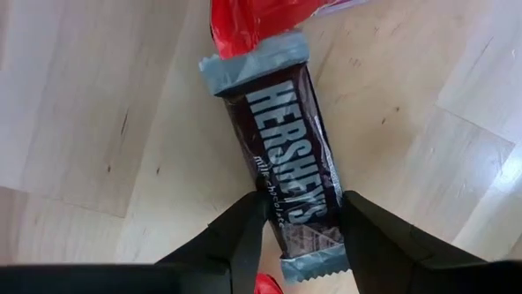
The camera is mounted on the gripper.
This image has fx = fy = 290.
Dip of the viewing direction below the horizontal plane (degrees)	73
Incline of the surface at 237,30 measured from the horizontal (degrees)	7
